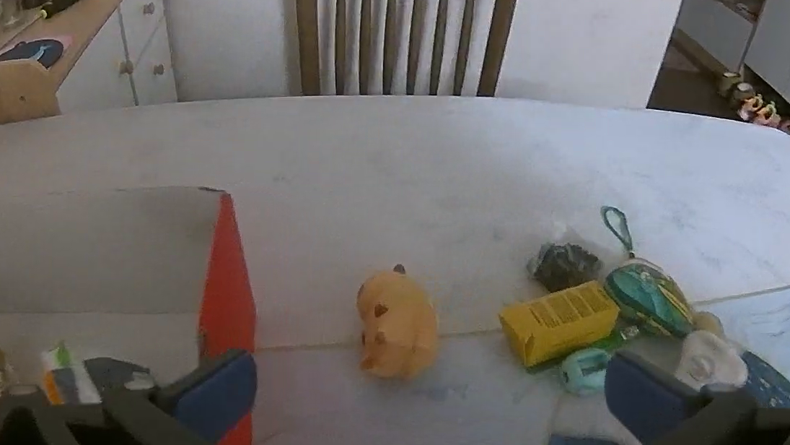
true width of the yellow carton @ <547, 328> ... 3.9 cm
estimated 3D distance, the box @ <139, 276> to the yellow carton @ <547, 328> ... 26.4 cm
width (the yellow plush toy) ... 4.3 cm
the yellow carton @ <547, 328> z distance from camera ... 31.7 cm
